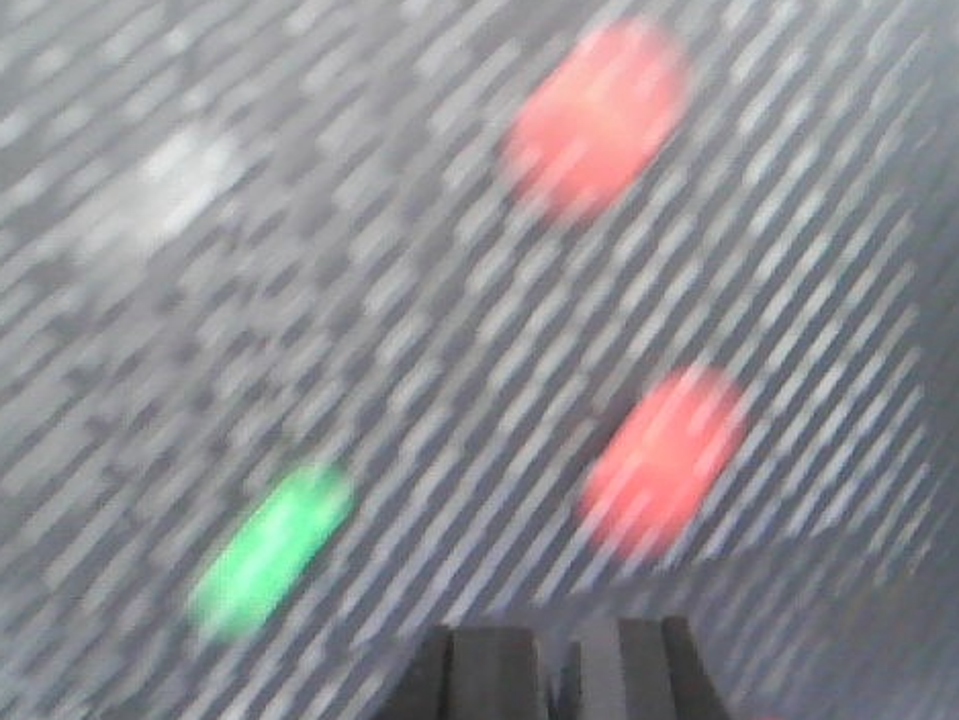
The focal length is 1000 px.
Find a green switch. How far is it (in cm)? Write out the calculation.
Location: (283, 534)
Edge pixels: (209, 630), (334, 471)
Size in pixels = √((334 - 209)² + (630 - 471)²) = 202 px
Actual size ≈ 6.9 cm
Distance = focal length · actual size / size in pixels = 1000 · 6.9 / 202 = 34.2 cm
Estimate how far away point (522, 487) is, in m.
0.349
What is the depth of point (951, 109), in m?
0.342
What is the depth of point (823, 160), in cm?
33.7
